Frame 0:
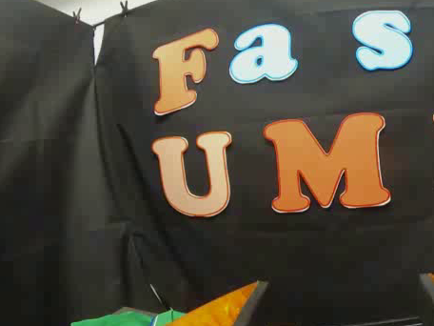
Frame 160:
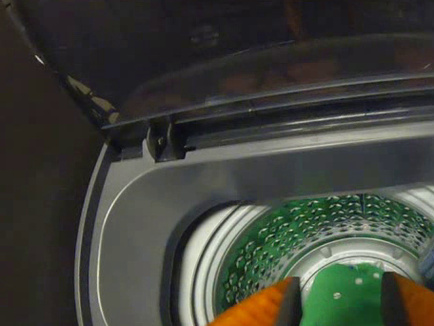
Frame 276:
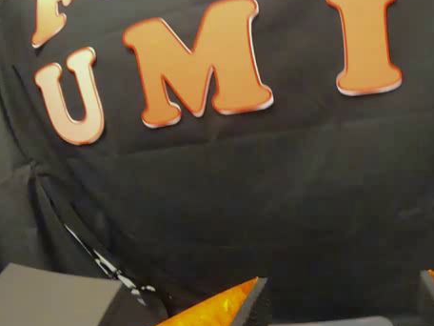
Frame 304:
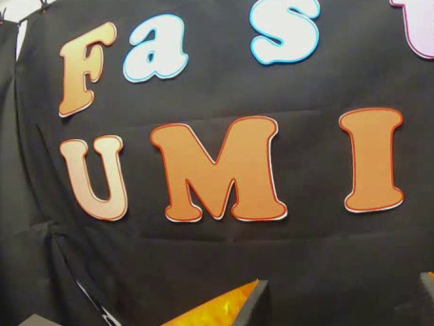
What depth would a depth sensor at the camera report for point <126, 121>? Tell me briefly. Estimated at 38.6 in.
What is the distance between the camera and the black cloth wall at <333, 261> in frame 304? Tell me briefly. Roughly 31.1 in.
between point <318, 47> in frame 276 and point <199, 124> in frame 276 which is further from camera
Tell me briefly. I think point <199, 124> in frame 276.
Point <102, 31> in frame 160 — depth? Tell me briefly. Looks like 7.4 in.
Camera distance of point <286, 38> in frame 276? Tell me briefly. Somewhere near 26.5 in.
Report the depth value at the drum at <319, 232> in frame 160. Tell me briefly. I'd say 9.7 in.
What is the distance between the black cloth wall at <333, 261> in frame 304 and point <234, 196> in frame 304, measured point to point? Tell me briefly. Around 13.7 in.
